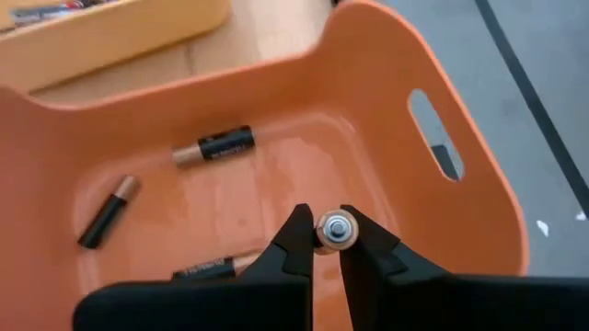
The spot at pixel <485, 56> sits 1.102 m from the camera.
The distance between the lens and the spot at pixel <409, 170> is 0.153 m.
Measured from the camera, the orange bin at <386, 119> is 0.160 m away.
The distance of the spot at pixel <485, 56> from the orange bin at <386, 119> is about 1.209 m.
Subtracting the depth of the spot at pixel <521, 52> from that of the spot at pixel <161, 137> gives -0.982 m.
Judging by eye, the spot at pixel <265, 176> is 0.177 m from the camera.
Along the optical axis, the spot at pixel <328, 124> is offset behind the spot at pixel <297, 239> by 0.111 m.
